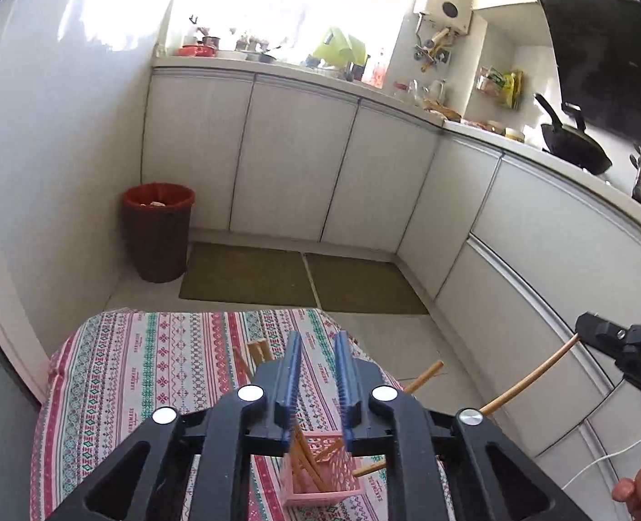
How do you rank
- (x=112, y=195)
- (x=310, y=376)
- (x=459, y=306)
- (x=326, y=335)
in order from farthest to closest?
(x=459, y=306), (x=112, y=195), (x=326, y=335), (x=310, y=376)

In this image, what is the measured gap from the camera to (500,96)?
1.141 meters

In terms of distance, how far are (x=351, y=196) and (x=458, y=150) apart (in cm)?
50.6

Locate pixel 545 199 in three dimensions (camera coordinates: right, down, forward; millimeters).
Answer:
(652, -184, 608)

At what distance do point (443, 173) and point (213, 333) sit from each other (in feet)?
3.526

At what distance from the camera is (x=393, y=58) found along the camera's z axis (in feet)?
4.364

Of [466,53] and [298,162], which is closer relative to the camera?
[298,162]

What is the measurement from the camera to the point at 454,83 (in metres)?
1.324

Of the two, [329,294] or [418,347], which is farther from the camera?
[329,294]

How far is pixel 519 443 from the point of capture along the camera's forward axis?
0.543 meters

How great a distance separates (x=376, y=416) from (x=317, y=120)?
108.0 cm

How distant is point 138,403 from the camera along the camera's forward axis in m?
0.302

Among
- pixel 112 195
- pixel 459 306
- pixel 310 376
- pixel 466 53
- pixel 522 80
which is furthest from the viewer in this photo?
pixel 466 53

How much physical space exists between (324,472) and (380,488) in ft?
0.285

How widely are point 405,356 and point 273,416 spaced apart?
0.931 metres

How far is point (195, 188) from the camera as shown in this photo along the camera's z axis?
1.025 meters

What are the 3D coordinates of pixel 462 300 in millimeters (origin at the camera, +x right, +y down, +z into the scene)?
(521, 145, 933)

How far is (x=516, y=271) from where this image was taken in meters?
0.708

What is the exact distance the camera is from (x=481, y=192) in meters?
0.868

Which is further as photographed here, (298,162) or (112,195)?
(298,162)

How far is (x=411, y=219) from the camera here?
4.253 feet

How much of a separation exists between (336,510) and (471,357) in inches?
31.53

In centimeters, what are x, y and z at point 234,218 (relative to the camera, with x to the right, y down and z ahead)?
(-36.0, -18.0, 113.8)
